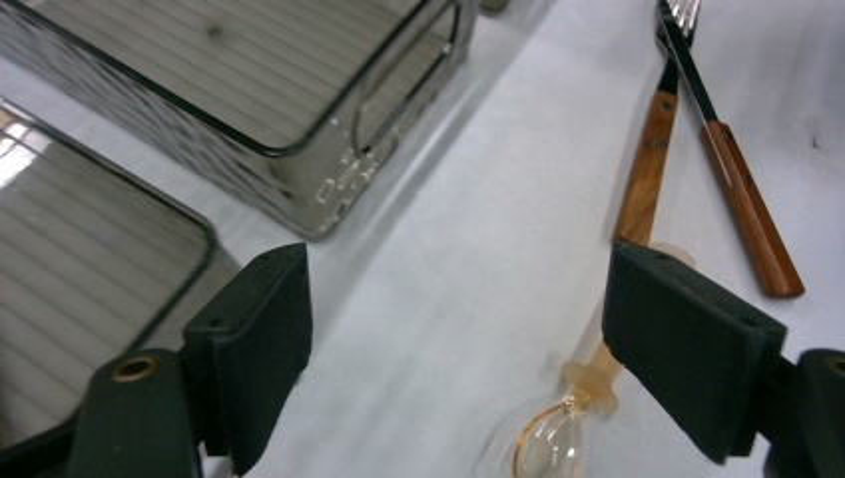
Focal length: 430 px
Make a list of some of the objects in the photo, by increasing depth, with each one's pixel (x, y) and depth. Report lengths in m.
gray transparent plastic basket: [98, 265], 0.191 m
wooden handle fork: [636, 216], 0.210 m
gray transparent plastic basket: [291, 108], 0.231 m

